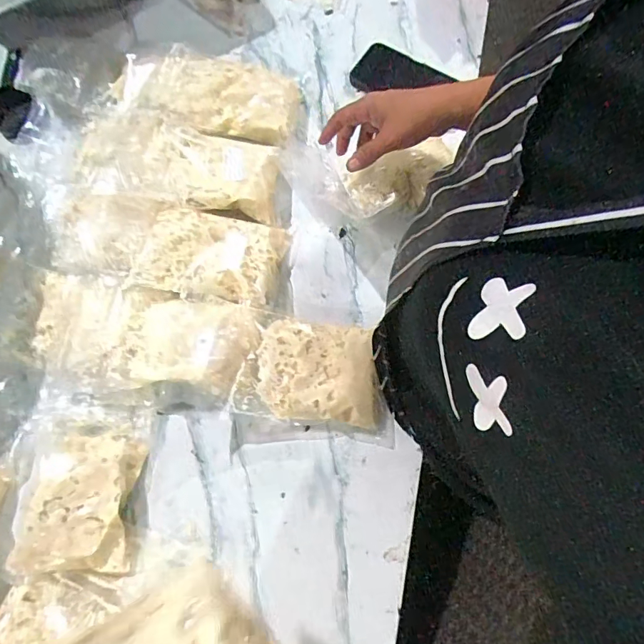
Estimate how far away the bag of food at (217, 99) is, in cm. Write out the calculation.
Edges: (117, 80), (299, 115)
Physical size ≈ 26.1 cm
Apparent size = √((299 - 117)² + (115 - 80)²) = 185 px
Focal length ≈ 450 px
Depth = focal length · physical size / apparent size = 450 · 26.1 / 185 = 63.5 cm
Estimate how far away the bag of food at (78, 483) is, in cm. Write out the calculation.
Edges: (90, 407), (64, 572)
Physical size ≈ 19.4 cm
Apparent size = √((90 - 64)² + (572 - 407)²) = 167 px
Depth = focal length · physical size / apparent size = 450 · 19.4 / 167 = 52.3 cm
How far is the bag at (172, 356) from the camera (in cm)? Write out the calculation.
Edges: (80, 333), (257, 347)
Physical size ≈ 21.7 cm
Apparent size = √((257 - 80)² + (347 - 333)²) = 178 px
Depth = focal length · physical size / apparent size = 450 · 21.7 / 178 = 54.9 cm
